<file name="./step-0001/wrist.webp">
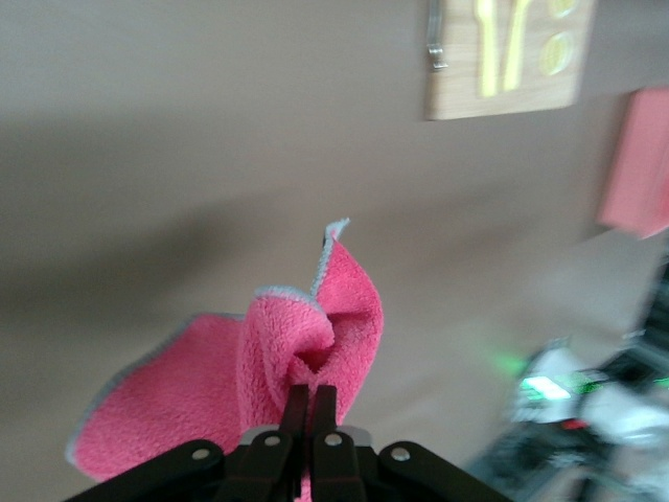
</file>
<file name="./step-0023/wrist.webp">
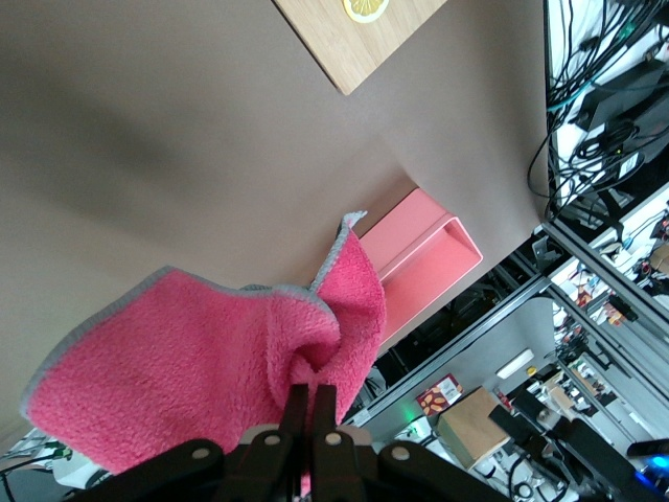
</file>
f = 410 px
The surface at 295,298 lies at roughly 17 centimetres from the camera.
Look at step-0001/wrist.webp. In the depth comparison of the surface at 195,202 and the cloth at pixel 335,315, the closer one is the cloth at pixel 335,315.
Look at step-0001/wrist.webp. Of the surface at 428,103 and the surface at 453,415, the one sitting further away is the surface at 453,415.
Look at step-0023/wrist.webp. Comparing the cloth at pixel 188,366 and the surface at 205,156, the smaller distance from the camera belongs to the cloth at pixel 188,366.
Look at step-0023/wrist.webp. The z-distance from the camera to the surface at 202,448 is 11 centimetres.
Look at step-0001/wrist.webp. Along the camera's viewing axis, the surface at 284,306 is 17 centimetres out.
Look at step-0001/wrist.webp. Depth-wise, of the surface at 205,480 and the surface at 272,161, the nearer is the surface at 205,480.
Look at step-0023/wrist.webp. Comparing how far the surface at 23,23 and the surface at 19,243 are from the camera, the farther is the surface at 19,243.
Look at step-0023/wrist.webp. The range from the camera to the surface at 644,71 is 90 centimetres.
